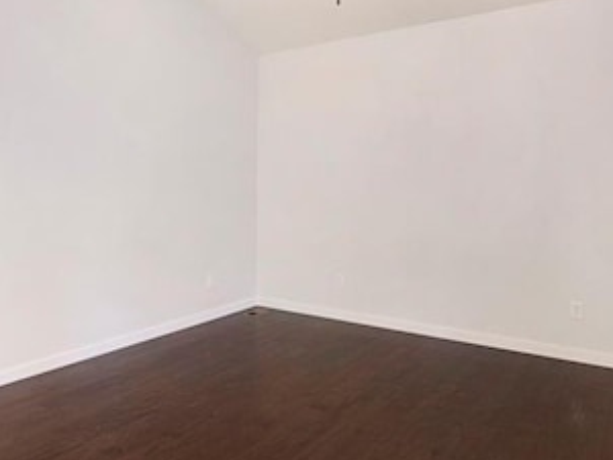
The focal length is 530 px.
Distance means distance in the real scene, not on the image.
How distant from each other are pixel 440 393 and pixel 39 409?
264 centimetres

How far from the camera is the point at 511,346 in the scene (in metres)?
4.78

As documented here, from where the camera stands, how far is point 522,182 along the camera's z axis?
4.64 meters

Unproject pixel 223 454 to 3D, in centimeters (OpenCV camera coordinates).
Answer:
(-46, 119, 290)

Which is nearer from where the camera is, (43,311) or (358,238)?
(43,311)

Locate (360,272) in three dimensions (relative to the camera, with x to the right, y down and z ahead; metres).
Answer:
(0.52, 0.42, 5.53)

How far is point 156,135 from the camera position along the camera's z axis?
15.5ft

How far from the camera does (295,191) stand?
19.2 feet

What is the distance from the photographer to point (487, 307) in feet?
16.0

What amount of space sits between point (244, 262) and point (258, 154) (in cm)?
126

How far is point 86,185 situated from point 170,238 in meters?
1.08

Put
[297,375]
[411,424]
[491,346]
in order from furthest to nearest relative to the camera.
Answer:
[491,346]
[297,375]
[411,424]

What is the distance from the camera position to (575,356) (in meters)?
4.55

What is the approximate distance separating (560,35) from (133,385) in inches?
169

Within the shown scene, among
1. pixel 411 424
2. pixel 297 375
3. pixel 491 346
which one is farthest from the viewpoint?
pixel 491 346

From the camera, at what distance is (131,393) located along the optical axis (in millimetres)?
3630

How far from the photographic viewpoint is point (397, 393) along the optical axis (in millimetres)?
3815

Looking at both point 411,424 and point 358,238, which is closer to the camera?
point 411,424

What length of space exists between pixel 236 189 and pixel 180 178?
0.87 m

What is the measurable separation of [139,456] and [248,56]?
4.34 meters

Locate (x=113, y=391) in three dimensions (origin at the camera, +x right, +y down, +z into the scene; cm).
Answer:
(-135, 110, 365)

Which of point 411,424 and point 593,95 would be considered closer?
point 411,424

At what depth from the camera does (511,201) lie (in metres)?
4.70
